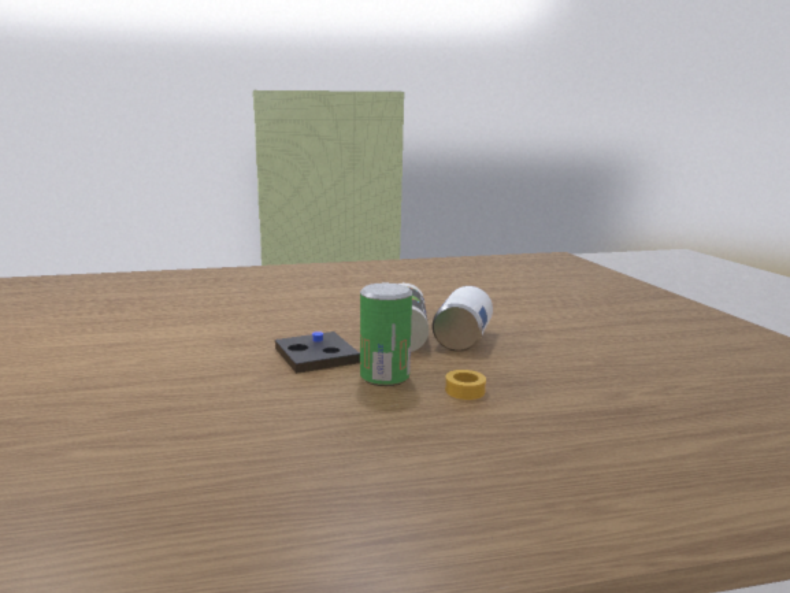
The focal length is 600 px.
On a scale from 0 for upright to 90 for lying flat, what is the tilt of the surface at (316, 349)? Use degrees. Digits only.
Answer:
89
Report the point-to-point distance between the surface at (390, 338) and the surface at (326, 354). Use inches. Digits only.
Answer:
5.0
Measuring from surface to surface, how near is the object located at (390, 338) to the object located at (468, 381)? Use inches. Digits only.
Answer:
2.0
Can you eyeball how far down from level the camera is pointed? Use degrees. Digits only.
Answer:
16
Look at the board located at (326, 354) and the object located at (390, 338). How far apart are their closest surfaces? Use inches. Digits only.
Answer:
1.0
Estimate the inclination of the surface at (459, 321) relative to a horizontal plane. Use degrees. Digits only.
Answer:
90
